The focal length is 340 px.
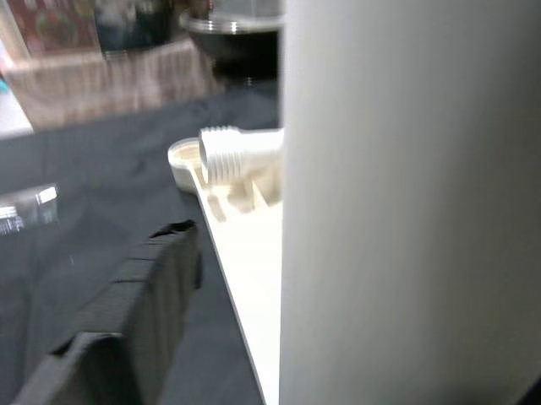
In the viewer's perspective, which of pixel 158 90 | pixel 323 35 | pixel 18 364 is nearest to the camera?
pixel 323 35

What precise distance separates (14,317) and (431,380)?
0.312 m

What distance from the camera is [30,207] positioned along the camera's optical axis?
1.192ft

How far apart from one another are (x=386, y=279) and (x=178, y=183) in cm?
34.6

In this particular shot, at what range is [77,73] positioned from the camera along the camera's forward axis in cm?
86.0

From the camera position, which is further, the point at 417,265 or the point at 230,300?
the point at 230,300

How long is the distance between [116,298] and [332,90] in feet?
0.203

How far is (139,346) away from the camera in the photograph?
6.8cm

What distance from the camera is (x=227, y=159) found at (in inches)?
12.04

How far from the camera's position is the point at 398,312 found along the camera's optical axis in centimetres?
4.8

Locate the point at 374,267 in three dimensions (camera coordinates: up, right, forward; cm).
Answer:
(-1.0, 1.5, 5.0)

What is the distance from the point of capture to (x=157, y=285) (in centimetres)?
7.5

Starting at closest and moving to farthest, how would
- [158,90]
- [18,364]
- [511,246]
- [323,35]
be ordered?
[511,246], [323,35], [18,364], [158,90]

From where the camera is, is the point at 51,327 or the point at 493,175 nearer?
the point at 493,175

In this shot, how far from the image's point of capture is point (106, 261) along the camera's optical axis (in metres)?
0.303

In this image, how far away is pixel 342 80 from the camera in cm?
6.8

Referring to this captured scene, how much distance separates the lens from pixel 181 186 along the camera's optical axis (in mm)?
374

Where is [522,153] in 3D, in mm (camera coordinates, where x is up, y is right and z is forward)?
(5, 30, 40)

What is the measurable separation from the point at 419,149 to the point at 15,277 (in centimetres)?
34.9

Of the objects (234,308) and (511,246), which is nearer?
(511,246)

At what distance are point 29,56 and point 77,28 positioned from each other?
135 millimetres

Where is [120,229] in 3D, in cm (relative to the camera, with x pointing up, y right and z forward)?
(-3.2, -14.7, 33.4)

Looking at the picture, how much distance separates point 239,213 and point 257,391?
0.489ft
